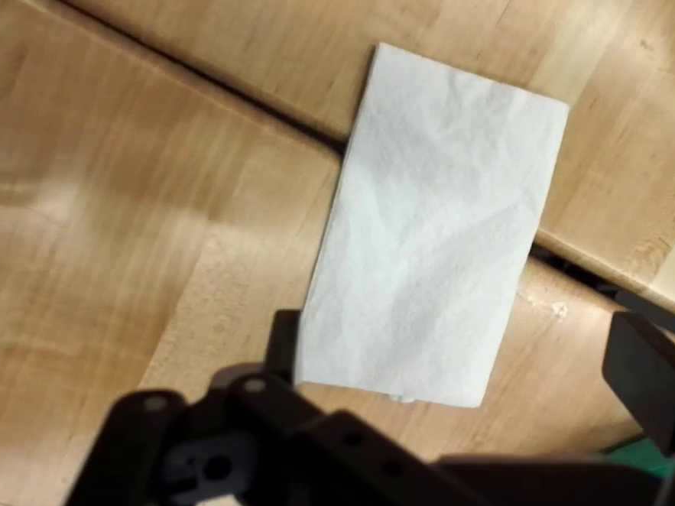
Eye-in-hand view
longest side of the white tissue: 6 inches
